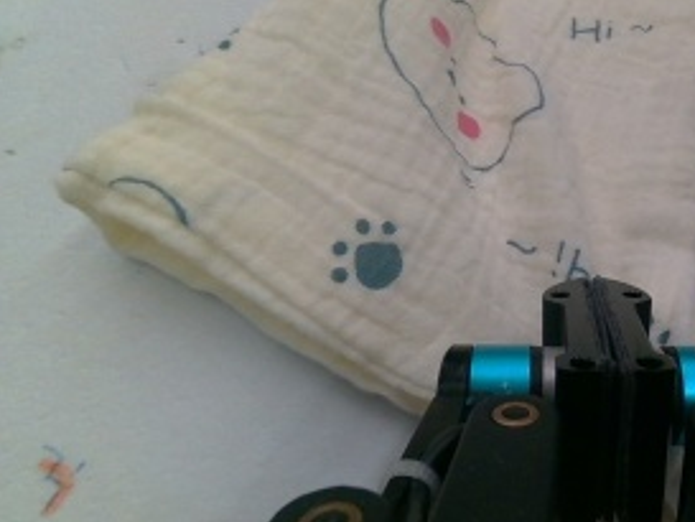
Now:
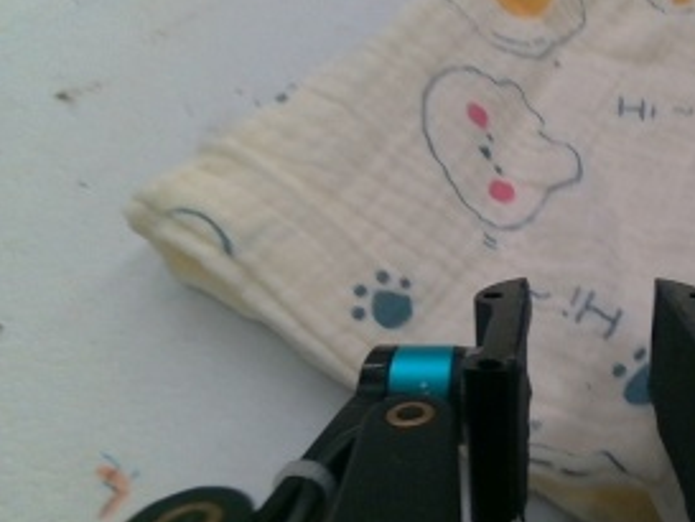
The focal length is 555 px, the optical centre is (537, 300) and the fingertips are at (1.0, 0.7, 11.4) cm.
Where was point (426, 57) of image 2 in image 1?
out of view
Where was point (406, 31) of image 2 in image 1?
out of view
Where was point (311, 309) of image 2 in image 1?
[286, 276]
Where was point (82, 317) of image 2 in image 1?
[16, 298]
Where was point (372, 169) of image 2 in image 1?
[333, 104]
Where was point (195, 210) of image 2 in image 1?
[142, 179]
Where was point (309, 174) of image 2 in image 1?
[264, 124]
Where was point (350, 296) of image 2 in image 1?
[328, 257]
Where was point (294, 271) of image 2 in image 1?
[261, 235]
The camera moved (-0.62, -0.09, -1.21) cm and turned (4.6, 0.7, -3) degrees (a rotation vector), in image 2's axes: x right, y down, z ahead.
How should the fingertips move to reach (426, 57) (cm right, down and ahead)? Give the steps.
Same point in image 1: out of view, so can't triangulate
Depth ≈ 18.4 cm
Right of the camera = (x - centre x) × depth / focal length = (426 - 537) × 18.4 / 555 = -3.7 cm
Down from the camera = (y - centre y) × depth / focal length = (57 - 300) × 18.4 / 555 = -8.1 cm
From the fingertips = (right, down, depth) - fingertips = (-3.7, -8.1, 18.4) - (1.0, 0.7, 11.4) = (-4.7, -8.8, 7.0) cm
Between the fingers? no
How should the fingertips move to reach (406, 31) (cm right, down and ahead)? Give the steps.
Same point in image 1: out of view, so can't triangulate
Depth ≈ 18.5 cm
Right of the camera = (x - centre x) × depth / focal length = (406 - 537) × 18.5 / 555 = -4.4 cm
Down from the camera = (y - centre y) × depth / focal length = (31 - 300) × 18.5 / 555 = -9.0 cm
From the fingertips = (right, down, depth) - fingertips = (-4.4, -9.0, 18.5) - (1.0, 0.7, 11.4) = (-5.4, -9.7, 7.1) cm
Between the fingers? no
